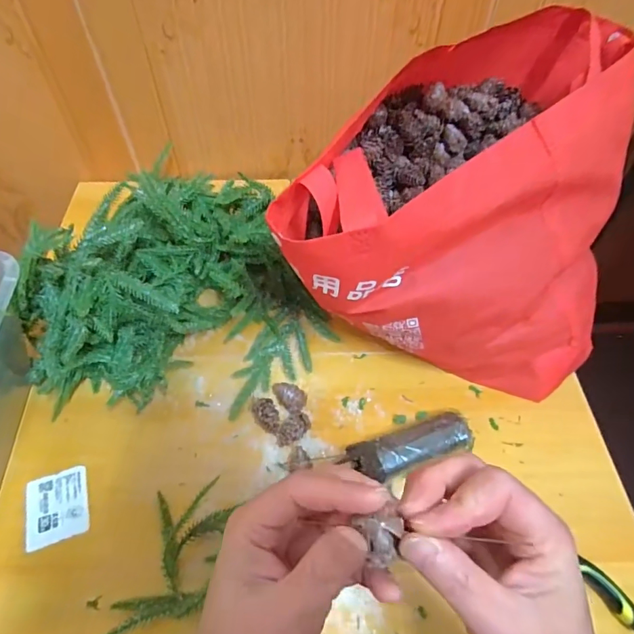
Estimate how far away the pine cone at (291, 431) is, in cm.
41.3
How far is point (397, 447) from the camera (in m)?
0.384
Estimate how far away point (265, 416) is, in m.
0.414
